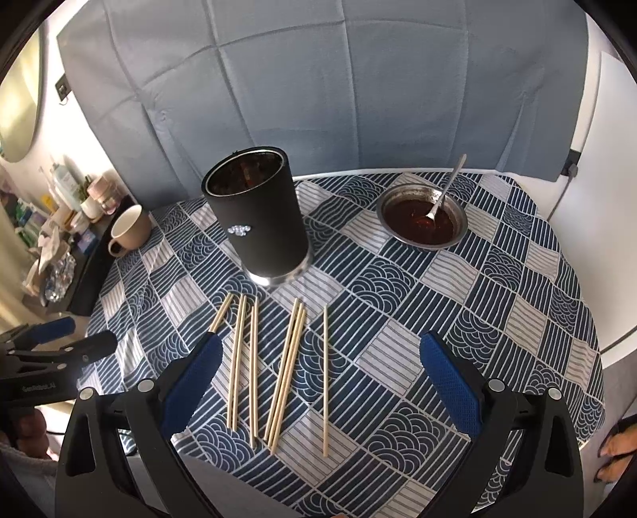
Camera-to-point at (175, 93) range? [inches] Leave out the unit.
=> 12.5
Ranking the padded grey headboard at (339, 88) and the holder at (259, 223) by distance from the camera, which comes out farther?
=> padded grey headboard
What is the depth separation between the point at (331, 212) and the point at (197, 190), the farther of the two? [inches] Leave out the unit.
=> 3.3
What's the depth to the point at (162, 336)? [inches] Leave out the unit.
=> 13.1
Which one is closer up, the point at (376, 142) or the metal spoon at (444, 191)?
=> metal spoon at (444, 191)
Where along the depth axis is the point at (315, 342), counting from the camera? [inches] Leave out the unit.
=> 11.9
